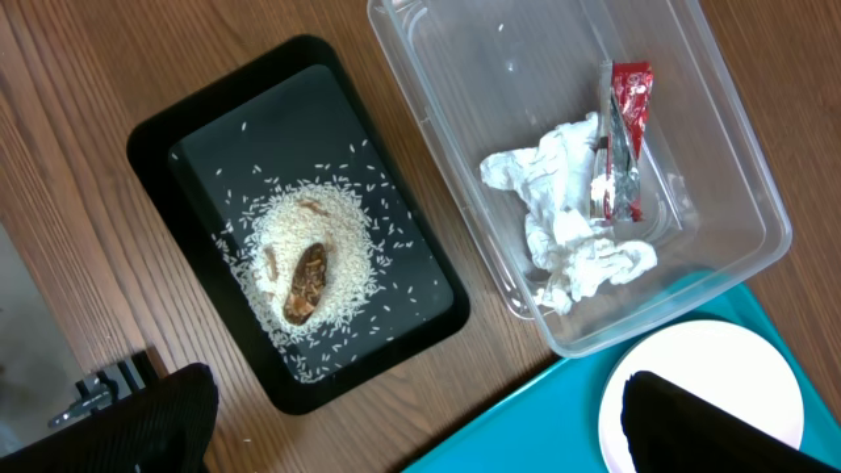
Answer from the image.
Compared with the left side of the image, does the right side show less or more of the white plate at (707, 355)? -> more
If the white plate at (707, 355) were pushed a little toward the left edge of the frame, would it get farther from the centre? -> no
